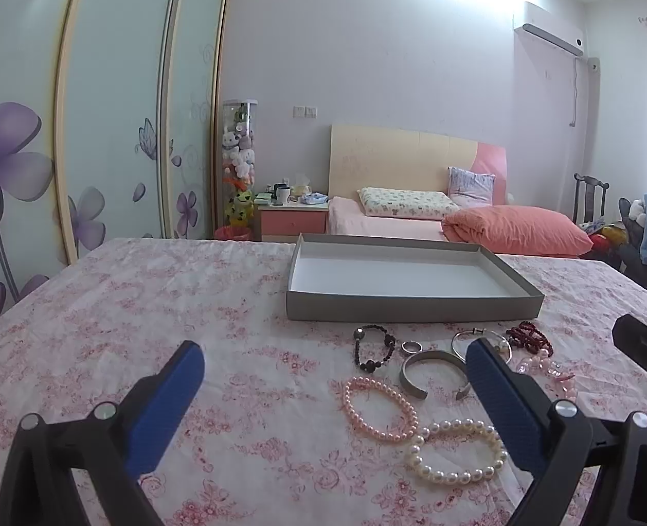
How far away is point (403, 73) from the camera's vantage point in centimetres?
206.1

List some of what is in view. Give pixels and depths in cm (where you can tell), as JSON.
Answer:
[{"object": "grey cuff", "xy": [433, 373], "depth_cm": 26.7}, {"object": "ring", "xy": [412, 346]}, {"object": "pink floral cloth", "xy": [131, 311], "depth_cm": 32.9}, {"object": "grey tray", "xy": [413, 307], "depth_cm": 33.5}, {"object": "pink nightstand", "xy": [292, 222], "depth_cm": 210.3}, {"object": "sliding wardrobe", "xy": [79, 126], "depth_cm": 75.3}]

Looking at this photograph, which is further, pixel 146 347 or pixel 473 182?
pixel 473 182

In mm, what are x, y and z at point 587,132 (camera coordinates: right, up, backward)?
(2696, 1334, -2176)

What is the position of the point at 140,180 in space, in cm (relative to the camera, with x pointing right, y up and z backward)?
(-85.3, 37.5, -125.2)

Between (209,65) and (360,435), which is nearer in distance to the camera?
(360,435)

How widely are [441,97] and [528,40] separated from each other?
3.970 feet

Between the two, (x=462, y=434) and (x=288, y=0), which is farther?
(x=288, y=0)

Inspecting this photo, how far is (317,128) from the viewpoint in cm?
221.4

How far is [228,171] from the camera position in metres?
2.108

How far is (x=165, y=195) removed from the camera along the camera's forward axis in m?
1.483

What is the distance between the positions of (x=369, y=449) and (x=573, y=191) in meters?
3.481

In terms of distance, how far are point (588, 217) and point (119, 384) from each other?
3.108 meters

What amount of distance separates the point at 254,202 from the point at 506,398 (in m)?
2.106

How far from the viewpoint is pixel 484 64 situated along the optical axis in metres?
2.009

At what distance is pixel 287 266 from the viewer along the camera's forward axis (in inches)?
18.94

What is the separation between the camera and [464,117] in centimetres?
219.0

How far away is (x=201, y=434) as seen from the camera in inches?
7.57
